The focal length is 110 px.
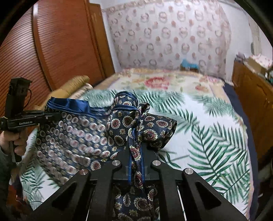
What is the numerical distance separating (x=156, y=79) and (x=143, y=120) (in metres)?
0.96

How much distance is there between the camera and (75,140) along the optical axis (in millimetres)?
175

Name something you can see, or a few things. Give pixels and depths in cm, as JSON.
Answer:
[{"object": "wooden wardrobe", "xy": [59, 42], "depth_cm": 61.6}]

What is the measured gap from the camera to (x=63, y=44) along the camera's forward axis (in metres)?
0.66

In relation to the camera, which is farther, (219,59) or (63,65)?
(219,59)

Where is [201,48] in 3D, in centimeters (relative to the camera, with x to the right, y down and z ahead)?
(106.6, -110.3, 123.6)

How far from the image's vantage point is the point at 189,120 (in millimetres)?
206

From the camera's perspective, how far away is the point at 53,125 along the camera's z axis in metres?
0.19

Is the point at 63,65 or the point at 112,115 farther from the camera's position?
the point at 63,65

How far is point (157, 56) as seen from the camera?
1.68 m

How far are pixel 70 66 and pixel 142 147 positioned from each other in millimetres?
1103

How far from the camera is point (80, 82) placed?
410 mm

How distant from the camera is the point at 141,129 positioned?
0.12 m

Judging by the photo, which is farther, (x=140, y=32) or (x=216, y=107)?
(x=140, y=32)

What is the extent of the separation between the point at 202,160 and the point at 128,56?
2192 millimetres

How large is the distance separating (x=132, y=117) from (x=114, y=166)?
7.4 centimetres

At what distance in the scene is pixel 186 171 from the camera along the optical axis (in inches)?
2.64

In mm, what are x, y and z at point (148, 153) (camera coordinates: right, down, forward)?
(12, 34, 95)
